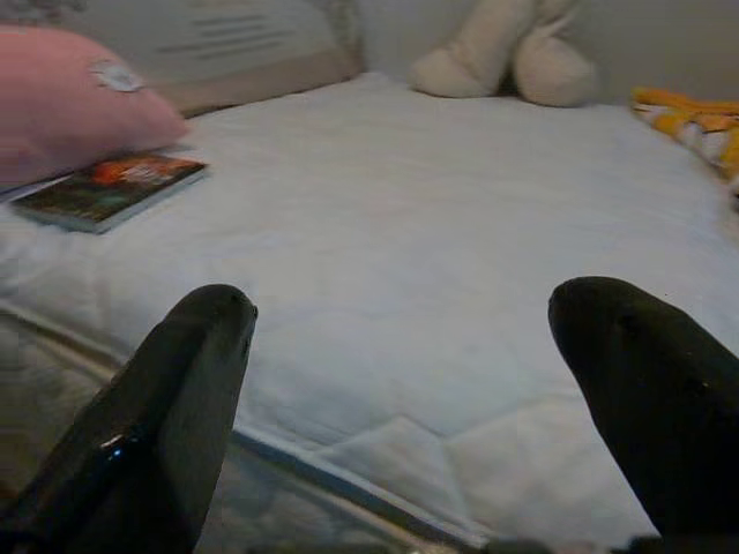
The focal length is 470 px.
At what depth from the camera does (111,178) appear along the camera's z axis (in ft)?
2.01

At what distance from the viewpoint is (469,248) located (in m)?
0.51

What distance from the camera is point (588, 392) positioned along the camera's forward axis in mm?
92

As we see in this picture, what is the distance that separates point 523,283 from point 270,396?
0.26m

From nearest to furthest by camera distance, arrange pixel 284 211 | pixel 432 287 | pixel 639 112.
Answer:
pixel 432 287, pixel 284 211, pixel 639 112

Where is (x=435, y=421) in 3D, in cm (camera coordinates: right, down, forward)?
(4.8, 10.5, 33.4)

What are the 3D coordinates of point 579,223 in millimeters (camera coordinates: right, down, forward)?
(259, -62, 578)

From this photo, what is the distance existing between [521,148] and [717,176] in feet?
1.00

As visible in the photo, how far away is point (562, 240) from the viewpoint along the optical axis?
0.54 m

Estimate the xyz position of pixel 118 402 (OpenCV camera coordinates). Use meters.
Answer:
(-0.033, 0.017, 0.061)

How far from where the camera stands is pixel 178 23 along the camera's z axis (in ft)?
3.01

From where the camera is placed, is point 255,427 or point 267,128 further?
point 267,128

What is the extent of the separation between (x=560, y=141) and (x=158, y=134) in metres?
0.71

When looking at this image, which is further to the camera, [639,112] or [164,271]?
[639,112]

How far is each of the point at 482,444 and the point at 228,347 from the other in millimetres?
276

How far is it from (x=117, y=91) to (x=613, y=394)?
76.3 centimetres

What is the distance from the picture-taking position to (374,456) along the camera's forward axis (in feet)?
1.09

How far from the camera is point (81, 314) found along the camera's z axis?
1.508 ft

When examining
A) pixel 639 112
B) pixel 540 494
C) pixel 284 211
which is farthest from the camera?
pixel 639 112

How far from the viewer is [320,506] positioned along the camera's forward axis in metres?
0.36

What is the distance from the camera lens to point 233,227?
53.0 cm

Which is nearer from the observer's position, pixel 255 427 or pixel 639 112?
pixel 255 427

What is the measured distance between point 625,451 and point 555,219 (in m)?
0.55
